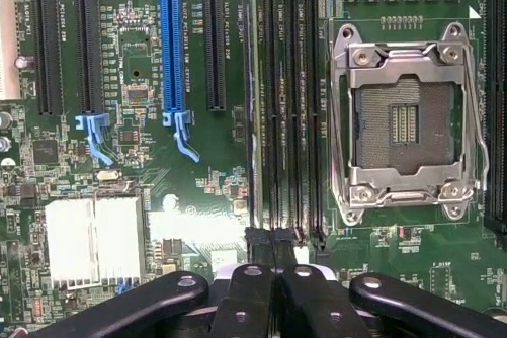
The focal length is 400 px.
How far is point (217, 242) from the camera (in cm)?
20.8
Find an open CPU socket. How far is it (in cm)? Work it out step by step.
Position in the image: (405, 118)
Edge pixels: (403, 42), (411, 205)
Size in pixels = √((411 - 403)² + (205 - 42)²) = 163 px
Real size ≈ 8.4 cm
Depth = focal length · real size / size in pixels = 400 · 8.4 / 163 = 20.6 cm
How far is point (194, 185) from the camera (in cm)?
20.5
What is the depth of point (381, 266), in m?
0.212
